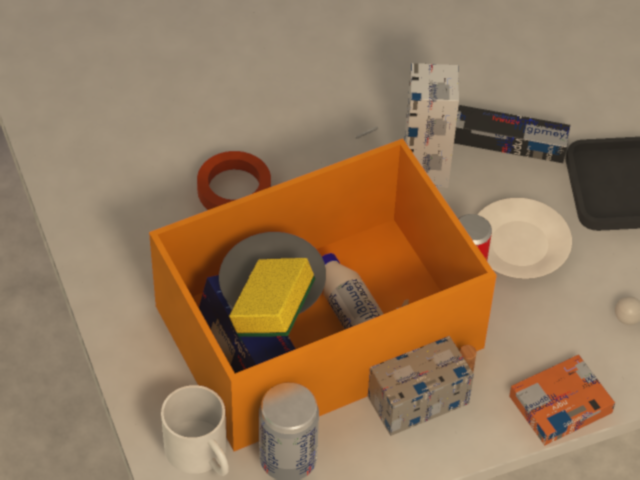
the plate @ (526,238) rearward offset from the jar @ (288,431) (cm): 35
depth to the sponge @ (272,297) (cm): 228
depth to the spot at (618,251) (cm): 256
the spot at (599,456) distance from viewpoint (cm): 318
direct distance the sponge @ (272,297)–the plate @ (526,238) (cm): 47
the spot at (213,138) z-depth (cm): 268
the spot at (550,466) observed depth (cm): 316
